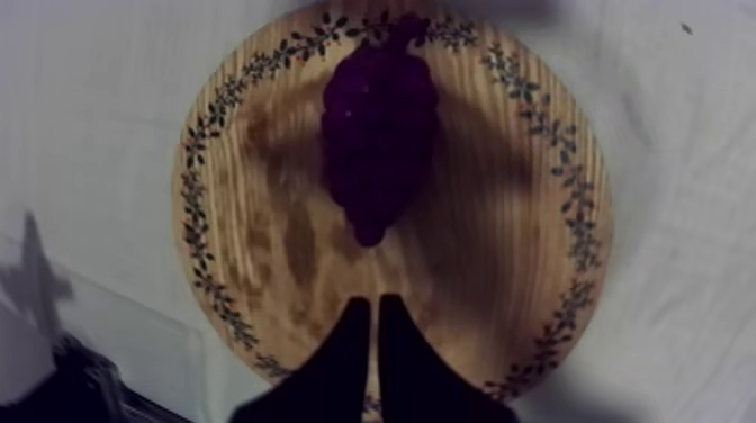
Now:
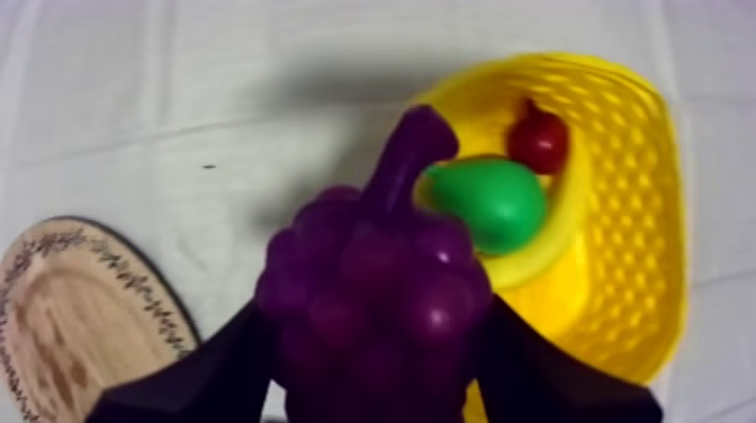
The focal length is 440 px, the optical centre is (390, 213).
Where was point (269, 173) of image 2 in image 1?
[744, 68]
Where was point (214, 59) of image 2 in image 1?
out of view
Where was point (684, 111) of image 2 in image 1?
out of view
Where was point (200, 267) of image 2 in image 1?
[643, 142]
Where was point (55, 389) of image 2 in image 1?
[285, 259]
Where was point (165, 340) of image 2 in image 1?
[565, 224]
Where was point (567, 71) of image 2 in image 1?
out of view
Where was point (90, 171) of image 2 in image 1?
out of view
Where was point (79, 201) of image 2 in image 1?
out of view
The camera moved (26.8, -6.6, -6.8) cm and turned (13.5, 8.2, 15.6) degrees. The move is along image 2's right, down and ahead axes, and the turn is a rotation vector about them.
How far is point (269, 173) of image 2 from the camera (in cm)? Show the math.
In image 1: (744, 68)
Lens distortion: too large to triangulate
Depth ≈ 32.9 cm
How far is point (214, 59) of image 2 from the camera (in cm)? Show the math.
In image 1: out of view, so can't triangulate
Depth ≈ 32.4 cm
